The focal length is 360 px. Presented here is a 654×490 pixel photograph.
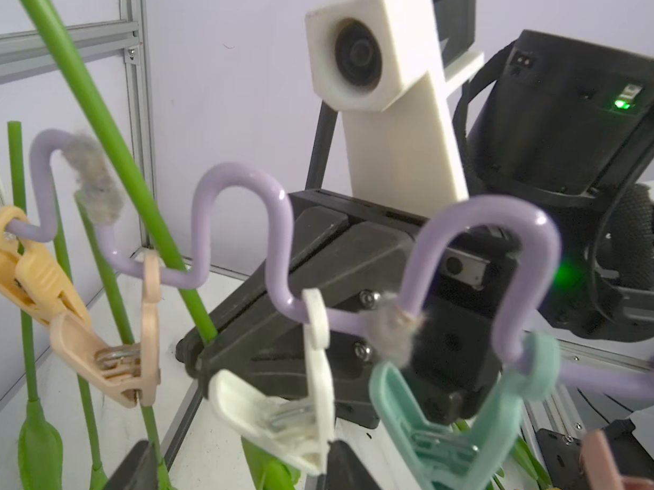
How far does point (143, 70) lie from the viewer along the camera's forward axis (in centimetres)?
57.7

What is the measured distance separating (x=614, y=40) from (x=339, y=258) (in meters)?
0.583

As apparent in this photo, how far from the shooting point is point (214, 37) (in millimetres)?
556

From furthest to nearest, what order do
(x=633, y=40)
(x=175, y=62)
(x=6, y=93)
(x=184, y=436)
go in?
1. (x=175, y=62)
2. (x=633, y=40)
3. (x=184, y=436)
4. (x=6, y=93)

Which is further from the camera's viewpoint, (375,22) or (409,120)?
(409,120)

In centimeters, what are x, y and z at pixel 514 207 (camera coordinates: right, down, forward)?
(3.5, -0.7, 8.0)

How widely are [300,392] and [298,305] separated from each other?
4.1 cm

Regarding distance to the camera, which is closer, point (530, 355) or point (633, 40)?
point (530, 355)

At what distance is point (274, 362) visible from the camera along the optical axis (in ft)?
0.398

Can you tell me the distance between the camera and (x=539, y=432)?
60.1cm

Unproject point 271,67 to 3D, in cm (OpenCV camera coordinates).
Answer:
(-9.3, -26.4, 57.2)

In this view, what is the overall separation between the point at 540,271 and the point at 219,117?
2.048 ft

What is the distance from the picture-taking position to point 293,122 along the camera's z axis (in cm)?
61.2

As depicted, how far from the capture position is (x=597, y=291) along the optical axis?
213mm

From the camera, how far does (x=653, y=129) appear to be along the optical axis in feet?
0.603

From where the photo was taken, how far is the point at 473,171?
0.201m

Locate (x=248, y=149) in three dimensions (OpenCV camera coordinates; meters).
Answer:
(-0.147, -0.163, 0.643)

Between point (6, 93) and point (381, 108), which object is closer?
point (381, 108)

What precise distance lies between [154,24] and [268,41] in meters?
0.196

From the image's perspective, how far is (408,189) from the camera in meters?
0.152

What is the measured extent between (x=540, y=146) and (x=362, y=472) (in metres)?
0.157

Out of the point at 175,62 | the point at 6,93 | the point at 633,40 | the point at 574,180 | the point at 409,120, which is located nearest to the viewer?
the point at 409,120

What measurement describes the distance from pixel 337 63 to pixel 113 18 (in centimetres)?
57.7
